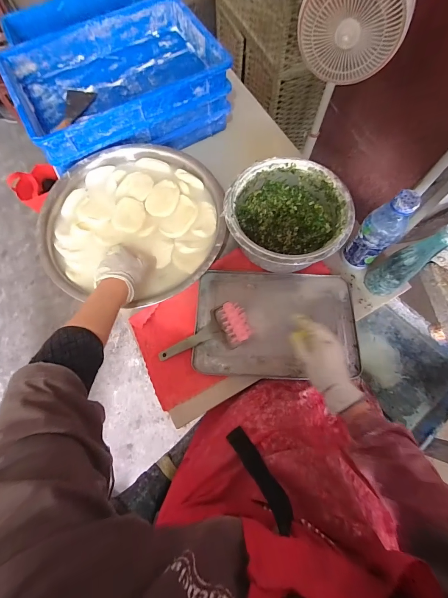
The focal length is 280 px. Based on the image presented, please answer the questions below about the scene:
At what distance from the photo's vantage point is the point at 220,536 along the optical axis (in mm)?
245

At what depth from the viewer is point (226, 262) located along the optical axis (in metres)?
0.630

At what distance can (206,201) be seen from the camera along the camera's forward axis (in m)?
0.609

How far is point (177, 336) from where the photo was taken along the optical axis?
0.595 m

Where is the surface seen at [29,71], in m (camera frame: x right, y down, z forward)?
(-0.473, -0.552, 0.688)

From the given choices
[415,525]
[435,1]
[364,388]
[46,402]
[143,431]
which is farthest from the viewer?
[143,431]

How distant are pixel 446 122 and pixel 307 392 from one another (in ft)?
3.124

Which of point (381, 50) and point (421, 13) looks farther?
point (421, 13)

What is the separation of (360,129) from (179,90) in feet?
3.023

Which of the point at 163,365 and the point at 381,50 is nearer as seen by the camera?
the point at 163,365

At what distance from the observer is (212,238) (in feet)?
1.897

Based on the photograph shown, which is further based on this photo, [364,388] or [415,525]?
[364,388]

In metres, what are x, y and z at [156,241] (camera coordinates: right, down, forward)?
(-0.140, -0.117, 0.576)

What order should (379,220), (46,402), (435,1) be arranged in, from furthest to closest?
(435,1), (379,220), (46,402)

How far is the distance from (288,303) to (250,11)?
1197mm

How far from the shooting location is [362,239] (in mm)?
552

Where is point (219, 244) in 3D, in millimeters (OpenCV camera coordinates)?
(-8, -106, 548)

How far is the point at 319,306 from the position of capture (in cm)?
61.5

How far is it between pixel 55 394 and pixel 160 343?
0.304 metres

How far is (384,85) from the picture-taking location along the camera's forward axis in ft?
3.439

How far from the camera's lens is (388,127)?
107.8 cm

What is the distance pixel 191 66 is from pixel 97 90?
24.7 cm

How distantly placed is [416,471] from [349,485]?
0.167 m
